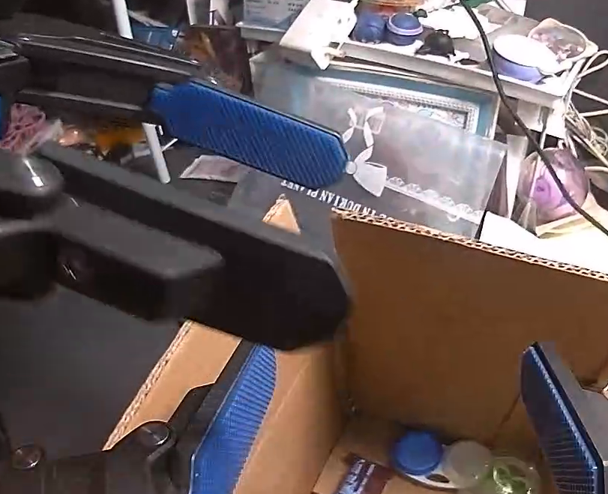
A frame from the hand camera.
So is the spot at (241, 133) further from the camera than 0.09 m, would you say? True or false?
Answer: True
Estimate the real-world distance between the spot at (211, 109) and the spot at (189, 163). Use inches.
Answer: Somewhere around 17.1 in.
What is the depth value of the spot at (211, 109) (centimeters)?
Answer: Depth: 13.1 cm.
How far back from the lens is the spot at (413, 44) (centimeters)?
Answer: Roughly 36.1 cm.
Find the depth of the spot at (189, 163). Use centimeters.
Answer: 54.6 cm.
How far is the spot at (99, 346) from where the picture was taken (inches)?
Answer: About 14.4 in from the camera.
